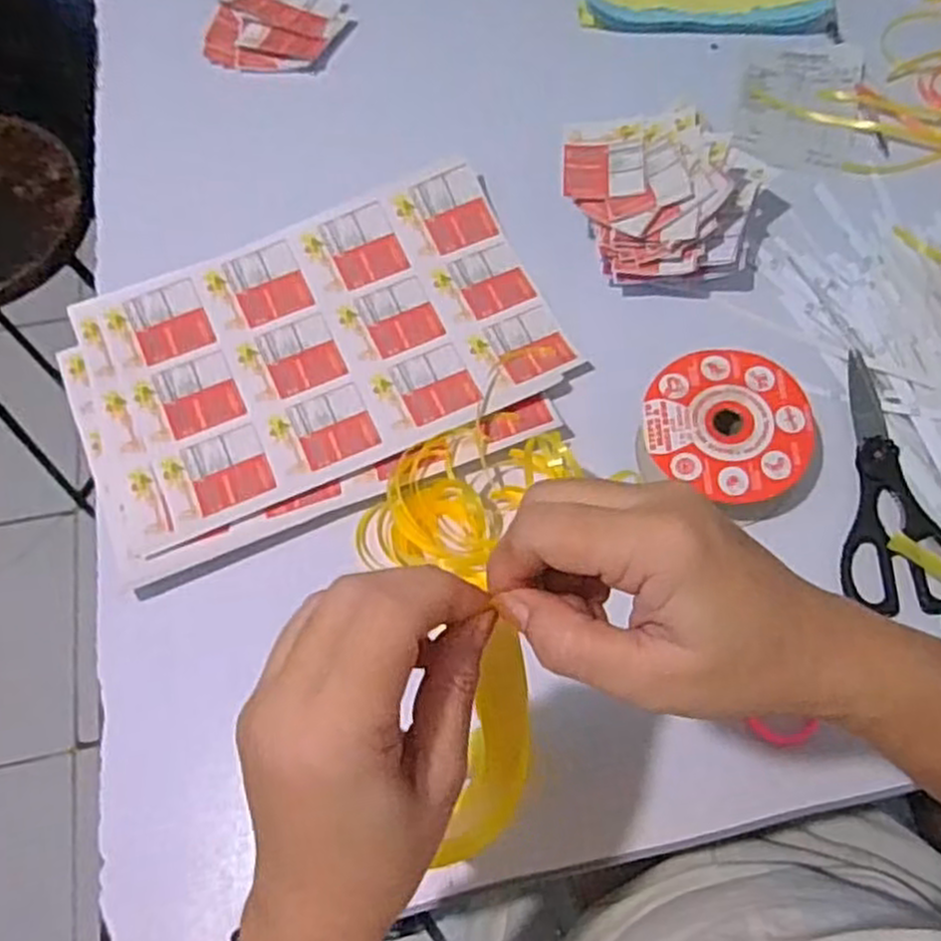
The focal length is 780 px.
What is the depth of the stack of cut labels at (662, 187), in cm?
57.0
